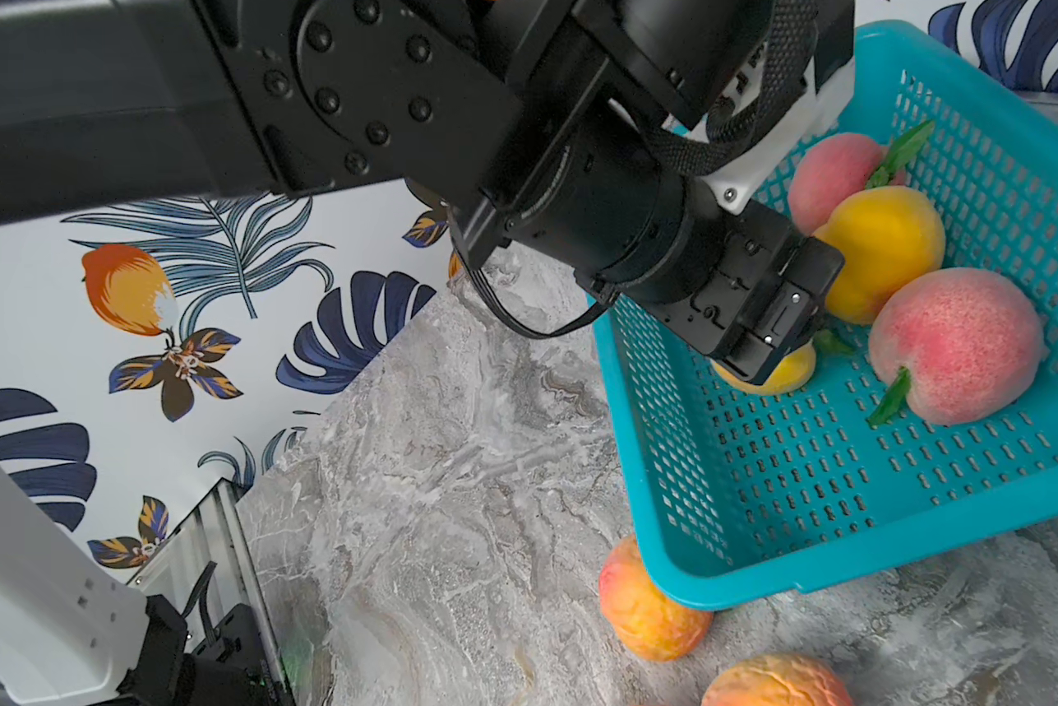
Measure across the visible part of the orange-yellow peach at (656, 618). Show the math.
True size ≈ 6.4 cm
Edge pixels: (604, 567), (689, 651)
Apparent size = √((689 - 604)² + (651 - 567)²) = 120 px
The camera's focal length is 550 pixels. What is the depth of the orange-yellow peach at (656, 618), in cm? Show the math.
Depth = focal length · true size / apparent size = 550 · 6.4 / 120 = 29.3 cm
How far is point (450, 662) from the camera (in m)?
0.407
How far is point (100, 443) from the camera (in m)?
0.589
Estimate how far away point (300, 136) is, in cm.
15.9
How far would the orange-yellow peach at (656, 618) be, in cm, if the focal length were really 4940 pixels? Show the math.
Depth = focal length · true size / apparent size = 4940 · 6.4 / 120 = 263.5 cm
